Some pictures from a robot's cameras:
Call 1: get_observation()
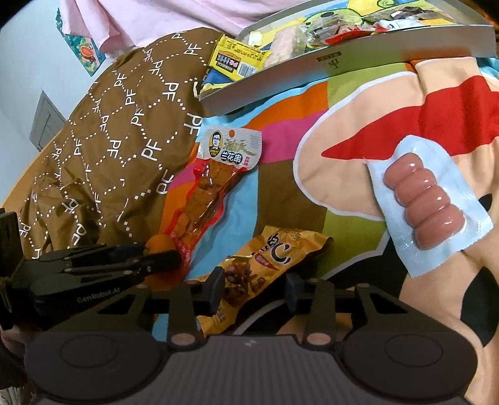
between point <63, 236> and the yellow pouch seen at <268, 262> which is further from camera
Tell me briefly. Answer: Point <63, 236>.
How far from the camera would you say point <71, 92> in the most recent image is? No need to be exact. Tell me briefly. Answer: Depth: 70 centimetres.
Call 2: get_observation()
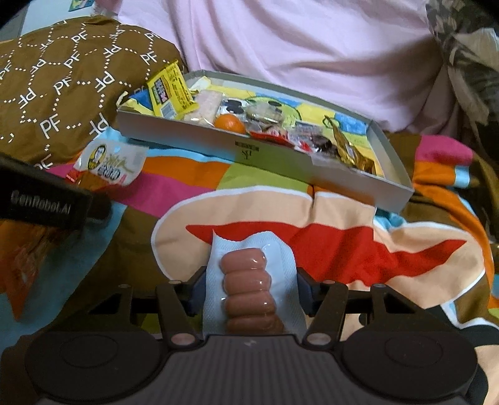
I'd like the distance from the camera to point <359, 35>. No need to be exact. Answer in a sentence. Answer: That's 32 centimetres.
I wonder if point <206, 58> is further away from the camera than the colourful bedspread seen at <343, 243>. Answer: Yes
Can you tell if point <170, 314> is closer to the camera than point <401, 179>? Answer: Yes
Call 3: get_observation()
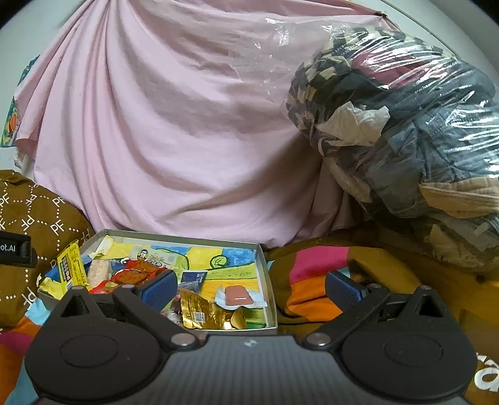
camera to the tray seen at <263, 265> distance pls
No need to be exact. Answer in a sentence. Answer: The camera is 40 centimetres from the tray seen at <263, 265>.
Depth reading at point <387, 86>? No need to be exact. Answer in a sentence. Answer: Its depth is about 25 centimetres.
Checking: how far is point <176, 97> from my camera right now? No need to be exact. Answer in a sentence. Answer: Its depth is about 48 centimetres.
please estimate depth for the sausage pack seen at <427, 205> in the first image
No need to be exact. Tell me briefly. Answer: About 11 centimetres.
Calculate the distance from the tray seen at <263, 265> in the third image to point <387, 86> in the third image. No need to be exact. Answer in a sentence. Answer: That's roughly 35 centimetres.
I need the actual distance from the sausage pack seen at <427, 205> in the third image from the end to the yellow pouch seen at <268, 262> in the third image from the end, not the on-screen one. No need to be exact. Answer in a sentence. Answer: The distance is about 11 centimetres.
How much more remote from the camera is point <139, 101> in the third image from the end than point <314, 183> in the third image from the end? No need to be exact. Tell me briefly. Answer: Just about 14 centimetres.
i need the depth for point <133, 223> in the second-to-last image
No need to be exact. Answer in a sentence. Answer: The camera is 18 centimetres from point <133, 223> in the second-to-last image.
